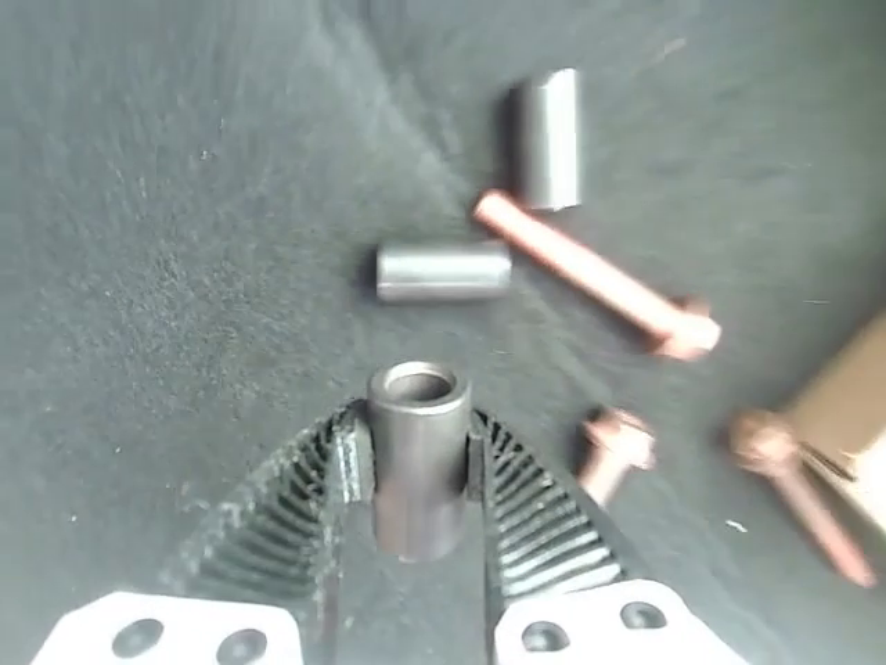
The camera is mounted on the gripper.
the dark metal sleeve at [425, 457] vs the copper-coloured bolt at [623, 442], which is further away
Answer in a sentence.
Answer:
That's the copper-coloured bolt.
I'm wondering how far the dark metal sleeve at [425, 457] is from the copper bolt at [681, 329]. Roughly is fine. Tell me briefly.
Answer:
11 cm or so.
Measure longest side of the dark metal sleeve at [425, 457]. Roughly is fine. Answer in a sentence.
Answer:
It's 4 cm long.
